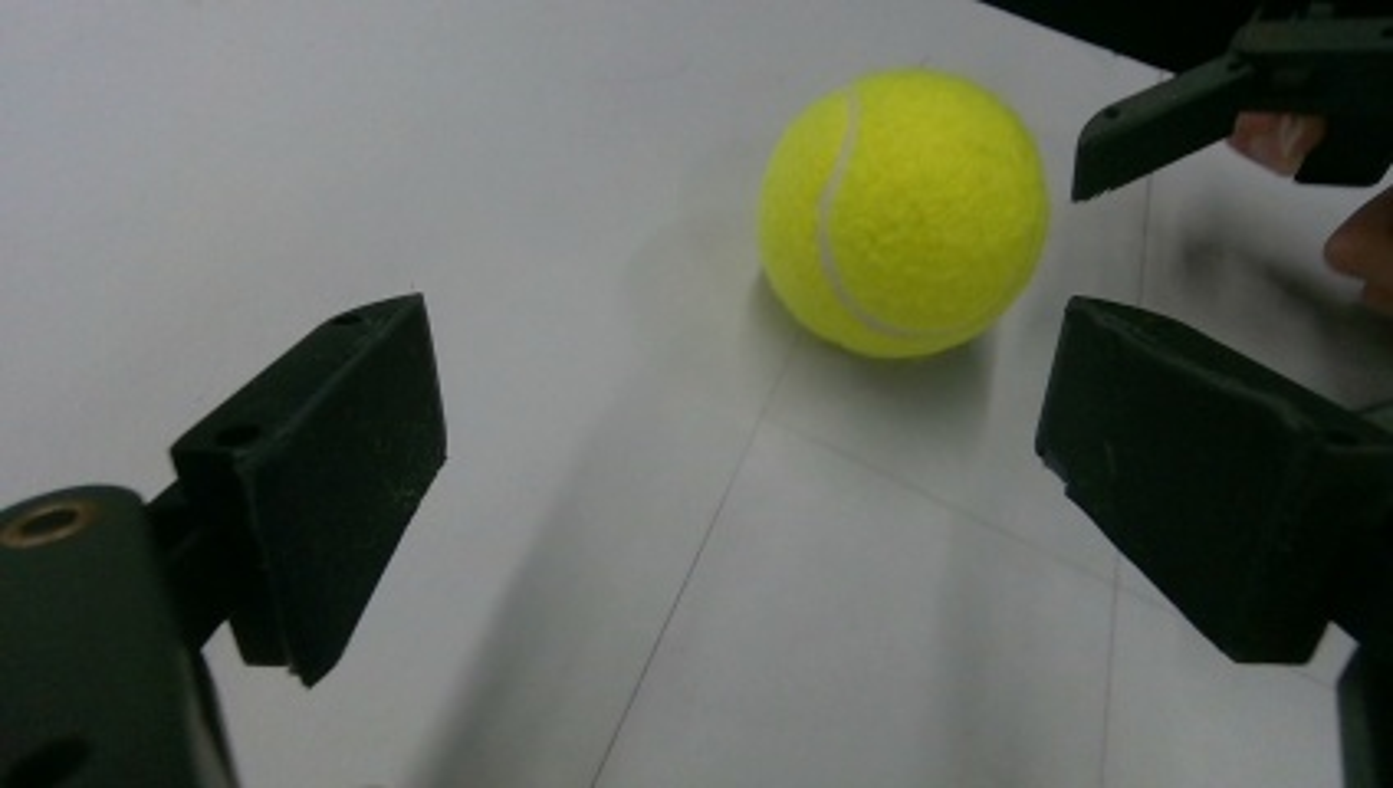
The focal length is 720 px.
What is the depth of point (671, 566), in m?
0.150
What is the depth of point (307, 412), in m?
0.069
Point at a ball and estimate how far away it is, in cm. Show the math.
Pixel: (901, 208)
Opposite edges: (836, 344), (968, 80)
Span in the image = sqrt((968 - 836)^2 + (344 - 80)^2) = 295 px
Actual span: about 6.3 cm
Depth = focal length * actual span / span in the image = 720 * 6.3 / 295 = 15.4 cm
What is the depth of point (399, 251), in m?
0.181
